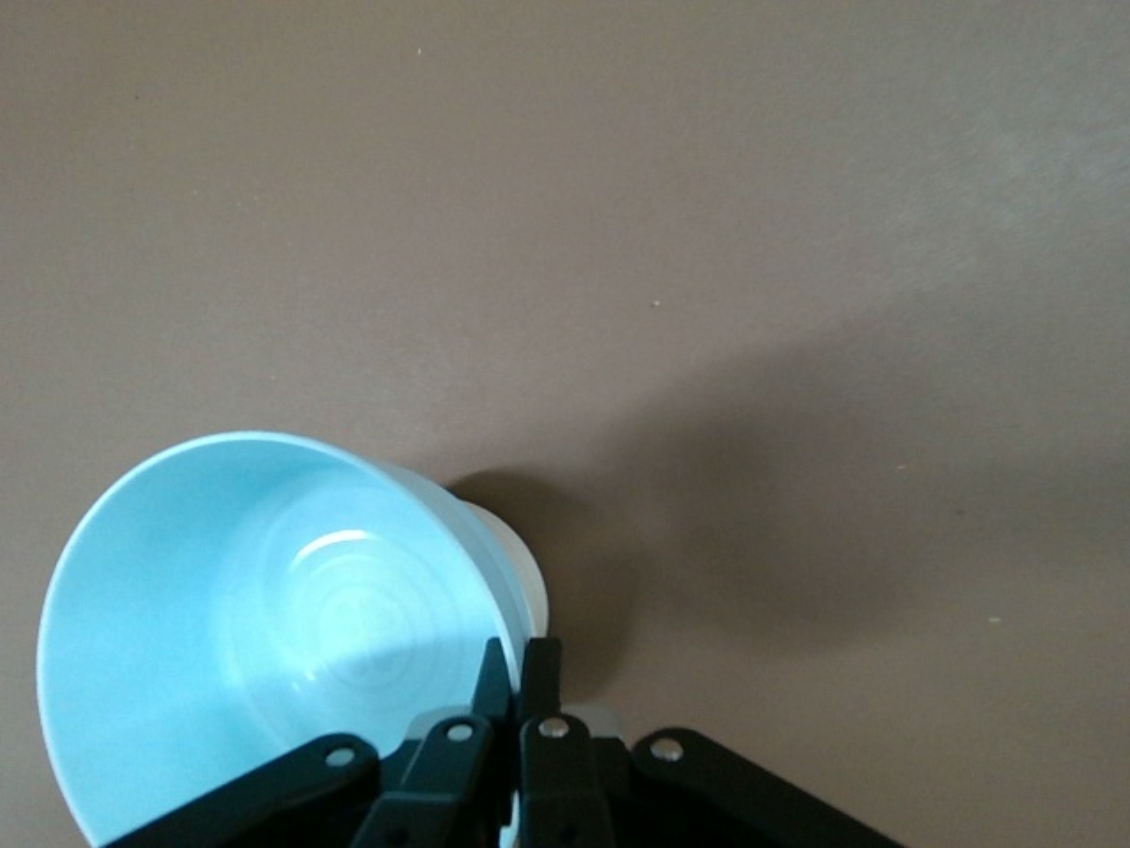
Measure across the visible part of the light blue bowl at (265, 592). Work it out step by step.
Real span ≈ 16.9 cm
Edges: (37, 676), (507, 528)
Apparent span = √((507 − 37)² + (676 − 528)²) = 493 px
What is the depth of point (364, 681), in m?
0.215
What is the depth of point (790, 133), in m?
0.253
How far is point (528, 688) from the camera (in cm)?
13.4
